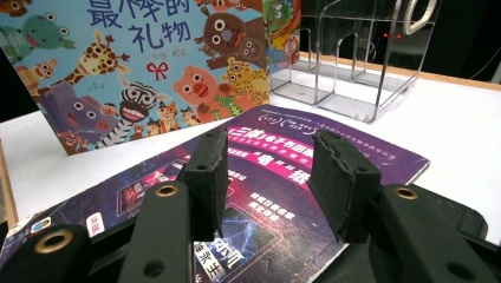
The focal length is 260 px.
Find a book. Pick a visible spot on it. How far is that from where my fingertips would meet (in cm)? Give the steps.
Where the fingertips would meet: at (270, 156), depth ~ 11.2 cm
Book: at (138, 68), depth ~ 28.4 cm
Ahead = object depth - fingertip depth = 28.4 - 11.2 = 17.2 cm
Right of the fingertips ~ -13.2 cm
Down from the fingertips ~ -8.7 cm
Total distance = sqrt(ahead**2 + right**2 + down**2) = sqrt(17.2**2 + (-13.2)**2 + (-8.7)**2) = 23.4 cm
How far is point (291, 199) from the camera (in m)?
0.163
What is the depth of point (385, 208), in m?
0.067
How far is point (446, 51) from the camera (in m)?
1.375
